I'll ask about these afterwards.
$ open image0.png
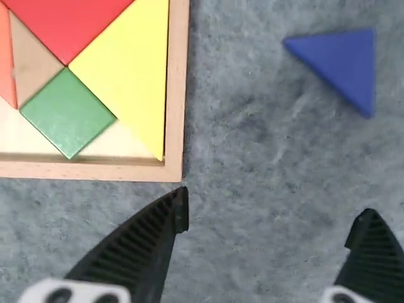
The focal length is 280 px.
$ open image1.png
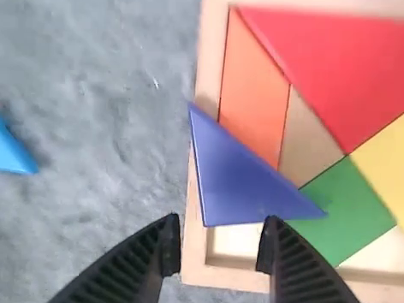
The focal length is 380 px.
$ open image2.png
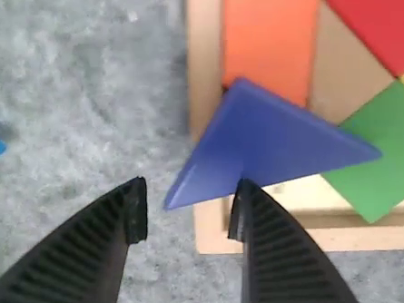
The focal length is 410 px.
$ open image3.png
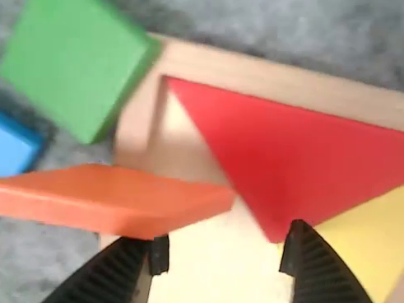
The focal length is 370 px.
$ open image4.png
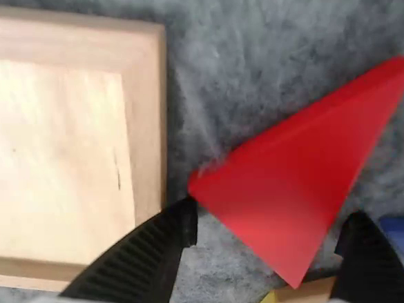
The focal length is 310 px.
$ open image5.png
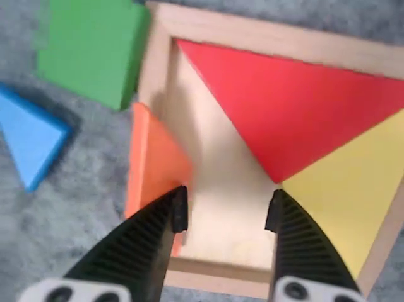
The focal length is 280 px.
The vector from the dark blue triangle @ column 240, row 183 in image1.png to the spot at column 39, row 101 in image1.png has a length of 91 mm.
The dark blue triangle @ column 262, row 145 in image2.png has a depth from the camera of 122 mm.
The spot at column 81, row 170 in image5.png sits 130 mm from the camera.
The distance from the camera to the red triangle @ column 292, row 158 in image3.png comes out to 119 mm.
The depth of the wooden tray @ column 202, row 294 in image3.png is 151 mm.
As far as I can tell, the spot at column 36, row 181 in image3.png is 91 mm from the camera.
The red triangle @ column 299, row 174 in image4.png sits 90 mm from the camera.
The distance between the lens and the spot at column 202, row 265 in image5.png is 143 mm.
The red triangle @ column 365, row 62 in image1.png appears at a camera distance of 142 mm.
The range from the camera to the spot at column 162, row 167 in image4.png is 95 mm.
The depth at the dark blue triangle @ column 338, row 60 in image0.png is 154 mm.
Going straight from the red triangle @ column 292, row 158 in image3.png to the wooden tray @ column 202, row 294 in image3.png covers 71 mm.
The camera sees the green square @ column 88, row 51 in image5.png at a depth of 102 mm.
